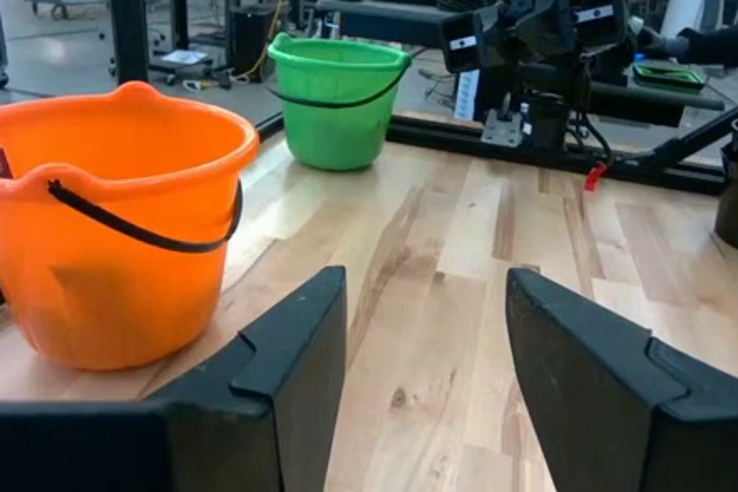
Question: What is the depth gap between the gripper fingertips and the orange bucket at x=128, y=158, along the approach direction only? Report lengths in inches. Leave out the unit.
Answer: 10.7

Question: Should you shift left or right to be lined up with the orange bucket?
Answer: left

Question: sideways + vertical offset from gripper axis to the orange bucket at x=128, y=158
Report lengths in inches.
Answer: left by 7.5 and down by 2.0

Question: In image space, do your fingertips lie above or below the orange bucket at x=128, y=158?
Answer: below

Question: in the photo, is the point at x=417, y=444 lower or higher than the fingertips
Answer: lower

